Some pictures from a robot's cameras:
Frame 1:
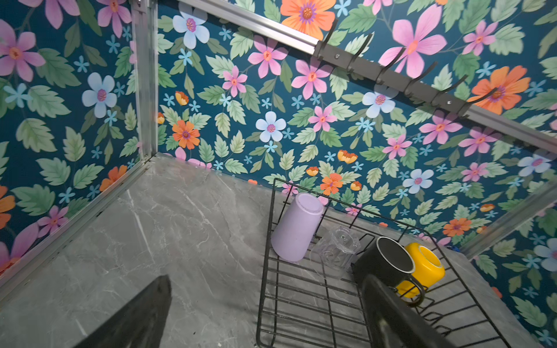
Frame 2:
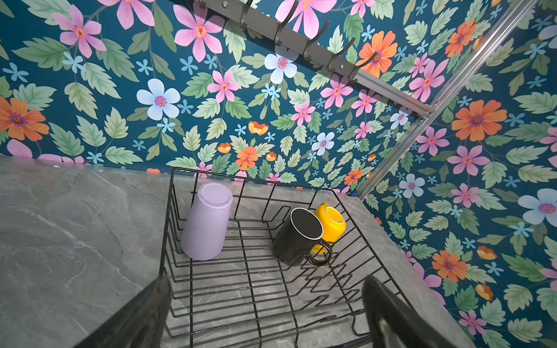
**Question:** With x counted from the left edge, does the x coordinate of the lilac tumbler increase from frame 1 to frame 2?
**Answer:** no

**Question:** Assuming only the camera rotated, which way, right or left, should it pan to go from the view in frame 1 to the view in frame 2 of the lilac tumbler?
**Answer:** right

